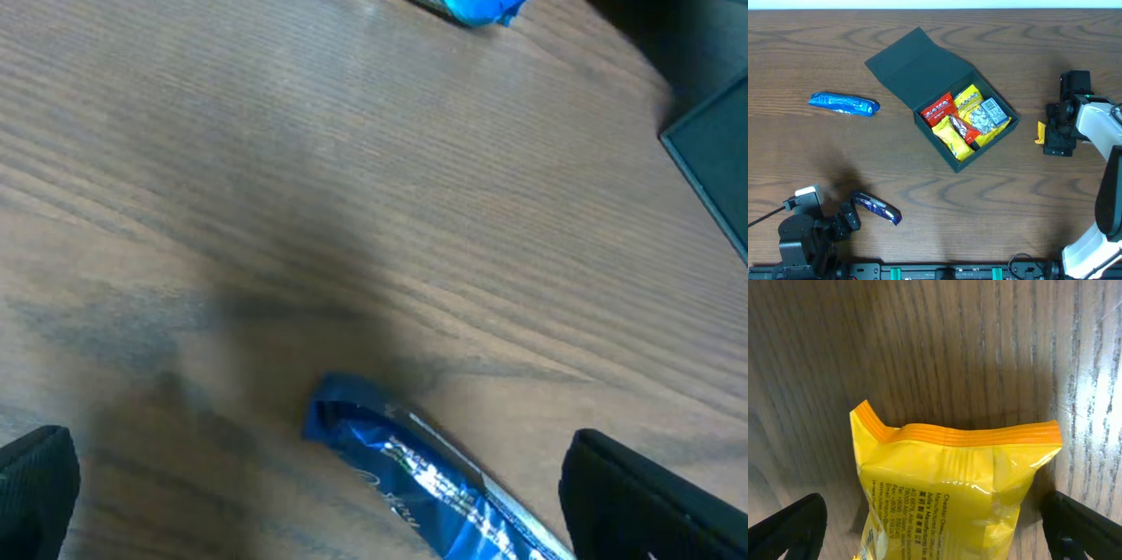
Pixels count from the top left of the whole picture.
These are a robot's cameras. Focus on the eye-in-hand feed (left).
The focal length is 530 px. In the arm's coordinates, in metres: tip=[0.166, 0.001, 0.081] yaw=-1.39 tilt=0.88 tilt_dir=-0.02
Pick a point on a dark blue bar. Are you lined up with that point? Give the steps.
Dark blue bar: pixel (443, 487)
Where the gripper would land if it went straight down: (244, 471)
Error right in the image: about 0.063 m
Error up in the image: about -0.004 m
Image right, in the arm's axes = (cos(yaw), sin(yaw)) = (cos(-1.39), sin(-1.39)) = (0.180, -0.984)
Image up, in the arm's axes = (-sin(yaw), cos(yaw)) = (0.984, 0.180)
Move = error right * image right + error up * image up = 0.063 * (0.180, -0.984) + (-0.004) * (0.984, 0.180) = (0.007, -0.063) m
Target = tip + move = (0.166, 0.001) + (0.007, -0.063) = (0.173, -0.062) m
Distance to move = sqrt(0.007^2 + (-0.063)^2) = 0.063 m
Lined up (within 0.02 m)? 0.063 >= 0.02, so no
